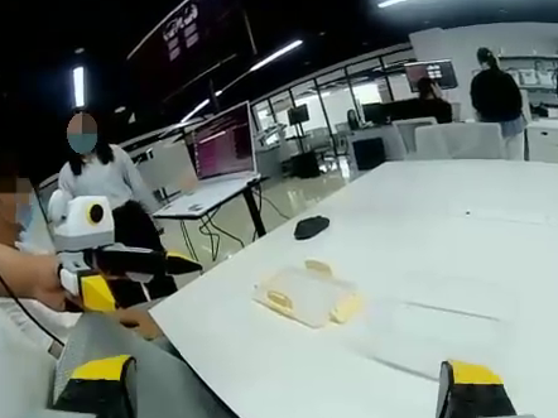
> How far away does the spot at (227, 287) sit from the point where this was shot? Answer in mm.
Roughly 533 millimetres.
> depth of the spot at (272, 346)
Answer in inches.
Roughly 13.1 inches.
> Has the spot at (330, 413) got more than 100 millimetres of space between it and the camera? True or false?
True.
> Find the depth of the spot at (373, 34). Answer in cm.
Roughly 408.3 centimetres.
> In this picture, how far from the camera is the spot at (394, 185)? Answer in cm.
Roughly 84.7 centimetres.
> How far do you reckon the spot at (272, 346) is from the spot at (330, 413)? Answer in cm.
Roughly 14.0 centimetres.
